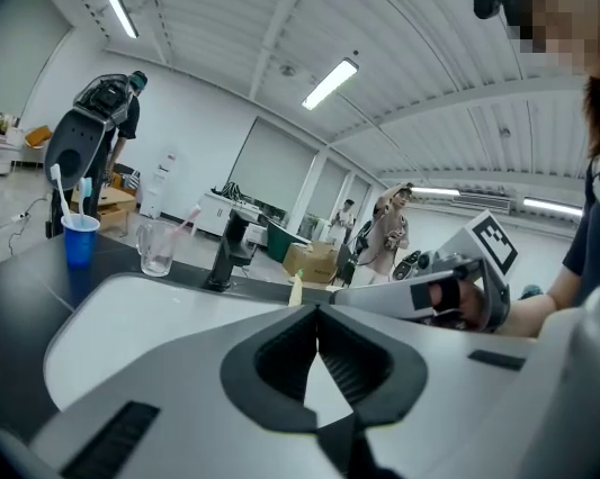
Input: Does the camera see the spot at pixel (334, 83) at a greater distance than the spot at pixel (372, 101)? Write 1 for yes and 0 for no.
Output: 0
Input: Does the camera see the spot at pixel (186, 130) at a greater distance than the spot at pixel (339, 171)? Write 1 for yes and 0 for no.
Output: 0
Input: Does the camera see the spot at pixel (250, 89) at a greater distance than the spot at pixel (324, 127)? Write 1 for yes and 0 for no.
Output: 0
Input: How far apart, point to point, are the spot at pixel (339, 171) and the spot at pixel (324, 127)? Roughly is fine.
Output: 1.2 m
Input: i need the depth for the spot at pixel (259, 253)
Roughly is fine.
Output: 3.3 m
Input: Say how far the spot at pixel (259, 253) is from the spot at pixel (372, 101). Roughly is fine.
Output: 3.2 m
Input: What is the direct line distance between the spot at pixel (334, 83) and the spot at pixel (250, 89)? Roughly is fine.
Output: 2.0 m
